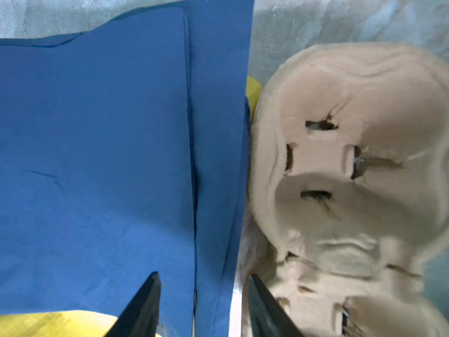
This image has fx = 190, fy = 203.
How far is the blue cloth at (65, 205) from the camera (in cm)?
13.0
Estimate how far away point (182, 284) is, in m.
0.12
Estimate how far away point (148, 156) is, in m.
0.11
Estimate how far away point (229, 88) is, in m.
0.09
